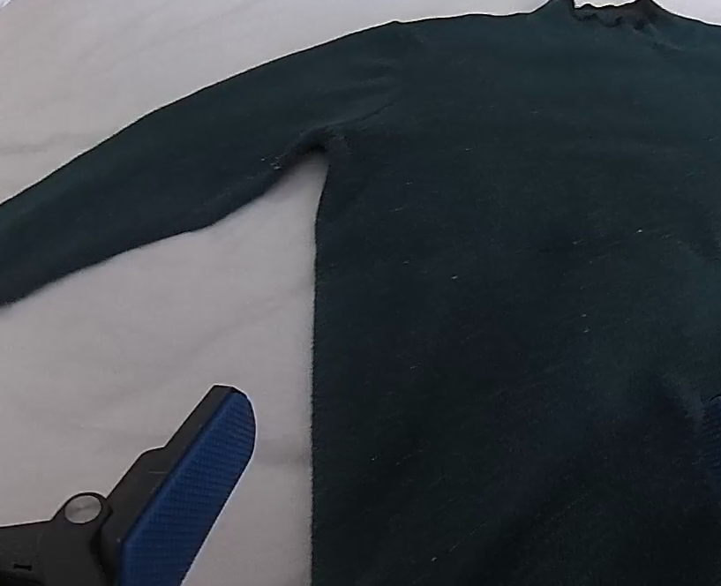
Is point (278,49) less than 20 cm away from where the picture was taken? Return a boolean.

False

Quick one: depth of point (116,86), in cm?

56 cm

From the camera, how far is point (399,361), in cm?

26 cm

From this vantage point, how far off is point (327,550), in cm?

21 cm

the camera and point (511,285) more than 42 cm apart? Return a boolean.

False

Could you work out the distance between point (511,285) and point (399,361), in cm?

7 cm

